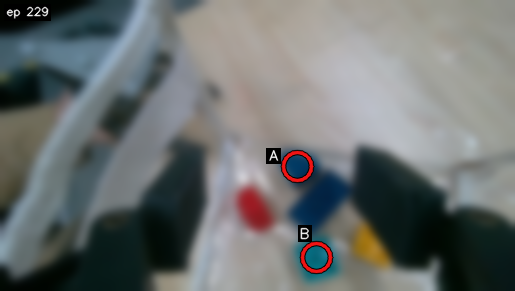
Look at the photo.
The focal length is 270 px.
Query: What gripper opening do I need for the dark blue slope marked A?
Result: About 2.8 centimeters
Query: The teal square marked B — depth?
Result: About 23.5 centimeters
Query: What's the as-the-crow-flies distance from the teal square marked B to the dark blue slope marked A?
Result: About 8.3 centimeters
